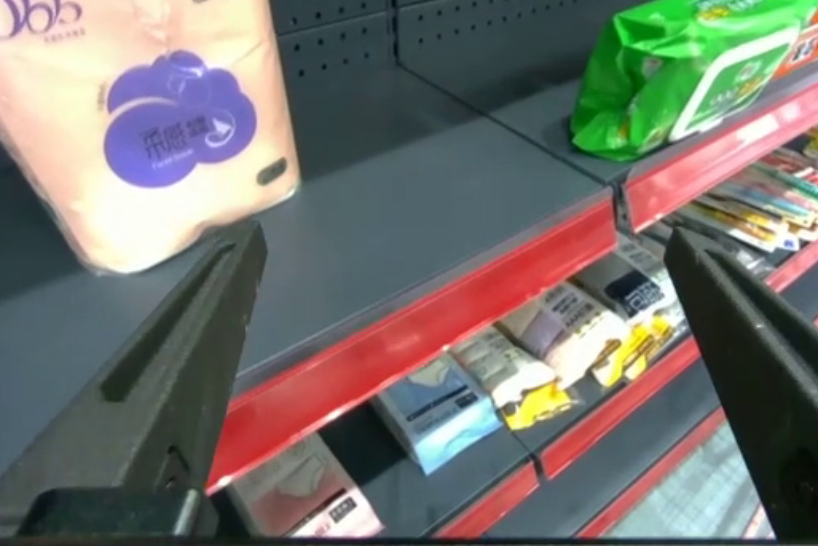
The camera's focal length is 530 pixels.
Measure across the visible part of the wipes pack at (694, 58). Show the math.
Actual size ≈ 19.9 cm
Endpoints: (576, 105), (817, 11)
Size in the image = sqrt((817 - 576)^2 + (105 - 11)^2) = 259 px
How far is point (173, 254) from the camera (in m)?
0.351
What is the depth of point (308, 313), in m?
0.310
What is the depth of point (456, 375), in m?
0.729
